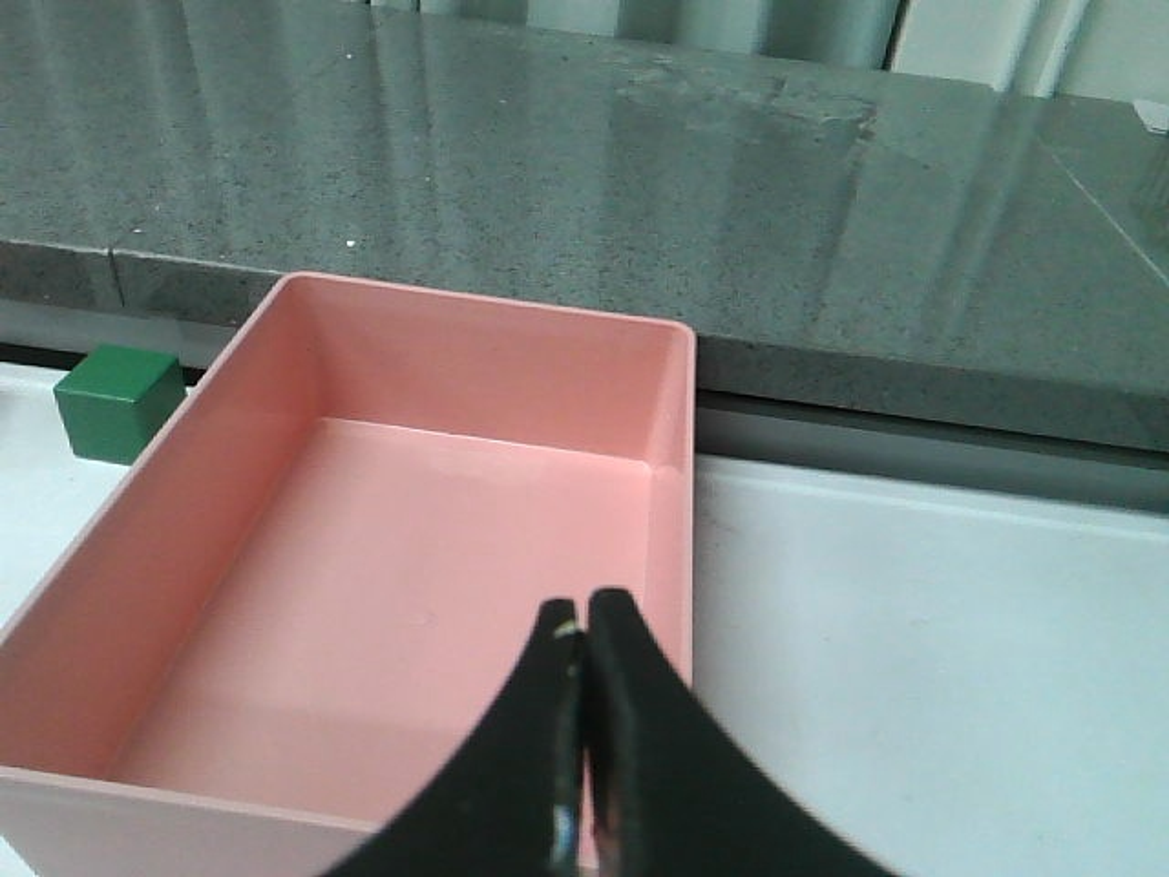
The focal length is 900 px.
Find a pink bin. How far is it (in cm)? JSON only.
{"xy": [289, 612], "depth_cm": 44.5}
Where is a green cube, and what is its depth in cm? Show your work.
Pixel: (115, 401)
Endpoints: (109, 461), (125, 347)
Span in the image = sqrt((125 - 109)**2 + (461 - 347)**2) = 115 px
True span ~ 6.7 cm
Distance from the camera = focal length * true span / span in the image = 900 * 6.7 / 115 = 52.4 cm
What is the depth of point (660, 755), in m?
0.076
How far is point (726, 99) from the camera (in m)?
0.888
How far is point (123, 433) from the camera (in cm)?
51.7
